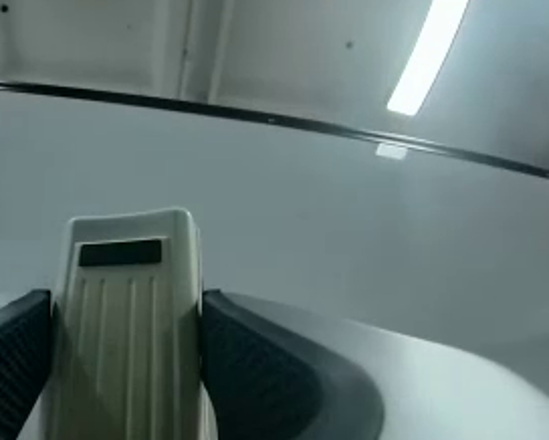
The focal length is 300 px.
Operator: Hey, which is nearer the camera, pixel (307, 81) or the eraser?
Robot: the eraser
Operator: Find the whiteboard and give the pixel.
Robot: (97, 166)
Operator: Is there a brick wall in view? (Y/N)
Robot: N
